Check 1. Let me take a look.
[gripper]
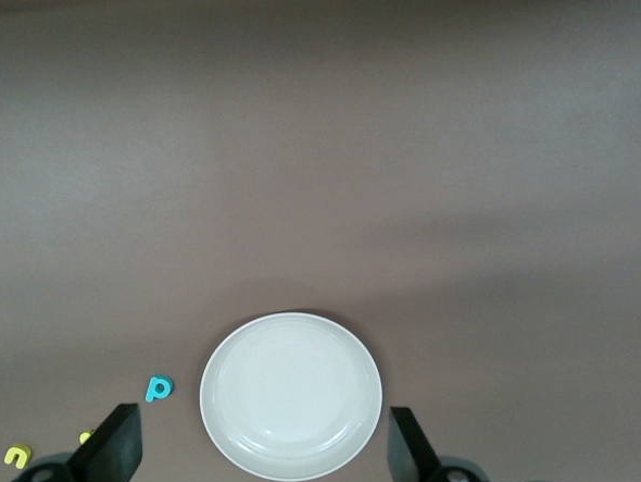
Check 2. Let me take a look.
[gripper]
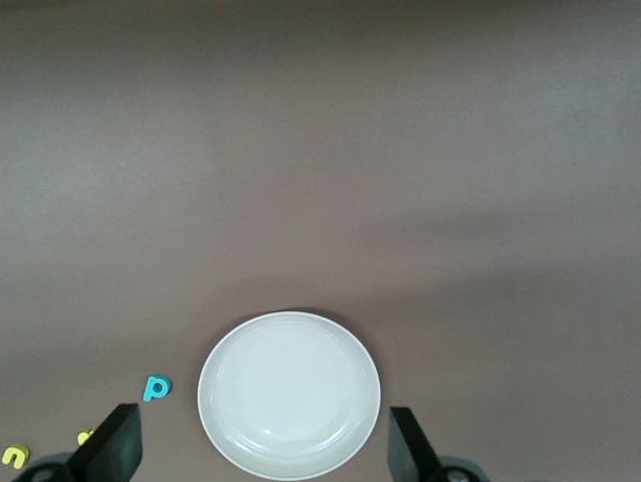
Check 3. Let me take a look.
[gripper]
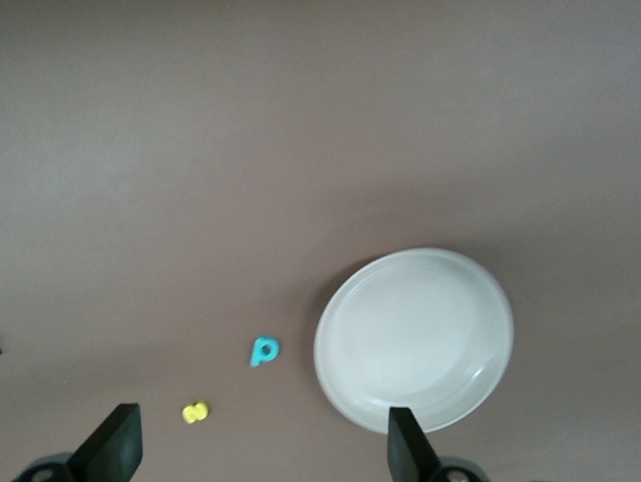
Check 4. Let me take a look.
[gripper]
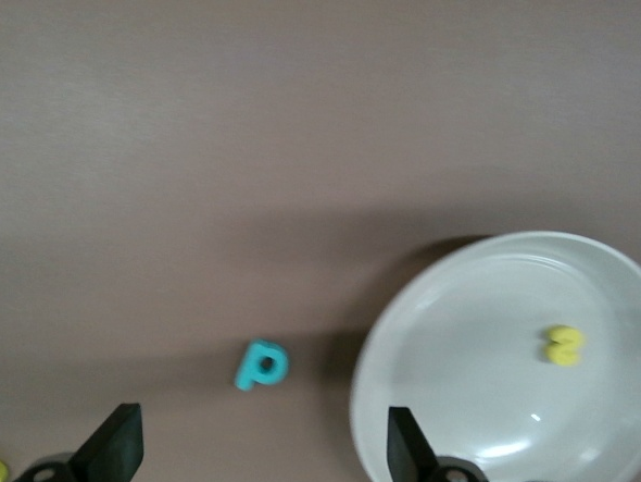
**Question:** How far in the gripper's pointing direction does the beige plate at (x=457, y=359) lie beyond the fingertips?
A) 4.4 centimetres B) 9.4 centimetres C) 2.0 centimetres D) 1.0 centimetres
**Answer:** B) 9.4 centimetres

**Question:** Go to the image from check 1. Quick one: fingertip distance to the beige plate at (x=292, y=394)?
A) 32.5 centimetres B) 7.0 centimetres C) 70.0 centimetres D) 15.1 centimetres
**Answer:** A) 32.5 centimetres

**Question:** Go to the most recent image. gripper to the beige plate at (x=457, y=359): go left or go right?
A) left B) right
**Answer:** B) right

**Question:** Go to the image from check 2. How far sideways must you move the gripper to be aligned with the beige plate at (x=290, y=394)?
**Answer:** right by 0.7 centimetres

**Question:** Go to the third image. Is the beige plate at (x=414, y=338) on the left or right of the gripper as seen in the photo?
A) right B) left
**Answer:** A) right

